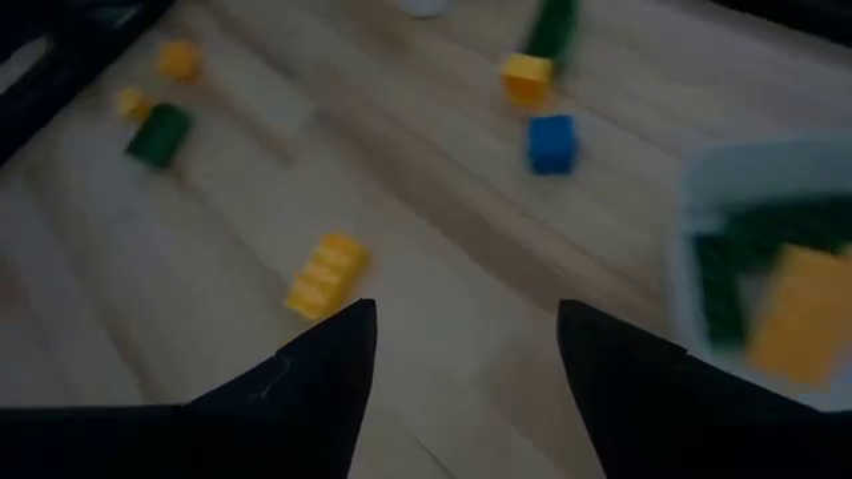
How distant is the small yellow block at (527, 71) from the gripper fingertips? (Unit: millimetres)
The small yellow block at (527, 71) is 259 millimetres away.

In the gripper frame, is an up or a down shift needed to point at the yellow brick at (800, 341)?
For pointing at the yellow brick at (800, 341), the required vertical shift in the gripper frame is down.

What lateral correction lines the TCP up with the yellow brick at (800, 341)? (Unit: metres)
Close to 0.168 metres to the right.

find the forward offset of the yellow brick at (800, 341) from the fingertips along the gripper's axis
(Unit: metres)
Around 0.081 metres to go.

